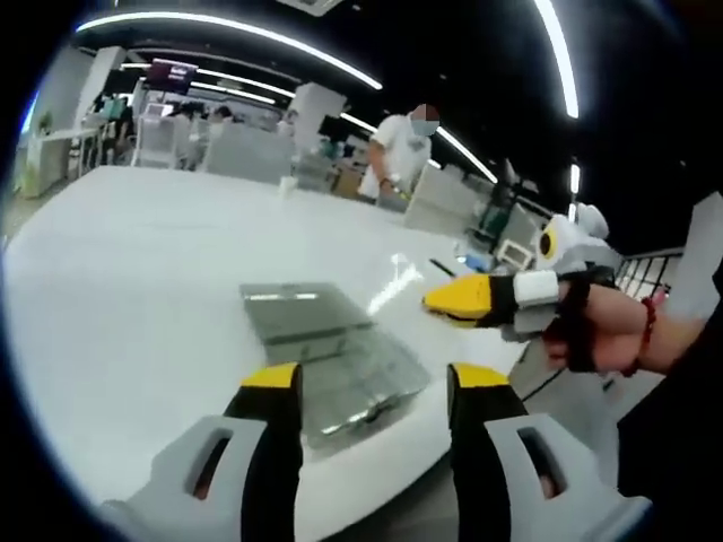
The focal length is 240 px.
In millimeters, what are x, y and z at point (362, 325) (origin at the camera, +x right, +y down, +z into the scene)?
(-13, 85, 321)

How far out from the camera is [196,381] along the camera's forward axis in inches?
6.98

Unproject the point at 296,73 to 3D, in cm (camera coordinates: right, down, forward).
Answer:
(-162.3, -410.3, 381.6)

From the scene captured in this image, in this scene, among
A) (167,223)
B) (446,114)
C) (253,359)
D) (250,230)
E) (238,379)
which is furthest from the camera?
(446,114)

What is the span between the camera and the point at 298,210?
83.0cm

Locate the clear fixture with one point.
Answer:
[333, 361]

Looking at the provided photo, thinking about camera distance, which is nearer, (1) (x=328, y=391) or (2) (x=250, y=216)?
(1) (x=328, y=391)

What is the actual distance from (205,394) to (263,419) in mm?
187

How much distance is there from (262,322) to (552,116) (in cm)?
387.4

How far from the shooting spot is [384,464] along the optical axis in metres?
0.180

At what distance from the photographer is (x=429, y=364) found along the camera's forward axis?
1.165 feet

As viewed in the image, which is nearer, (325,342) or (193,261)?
(325,342)

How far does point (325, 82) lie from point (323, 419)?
5808 mm

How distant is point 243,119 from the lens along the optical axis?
425.3 cm

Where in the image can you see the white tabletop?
(147, 260)

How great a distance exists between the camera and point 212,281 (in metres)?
0.323

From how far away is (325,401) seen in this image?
23.3 centimetres

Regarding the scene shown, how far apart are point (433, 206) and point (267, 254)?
3.521 feet

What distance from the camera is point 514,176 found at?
70.15 inches
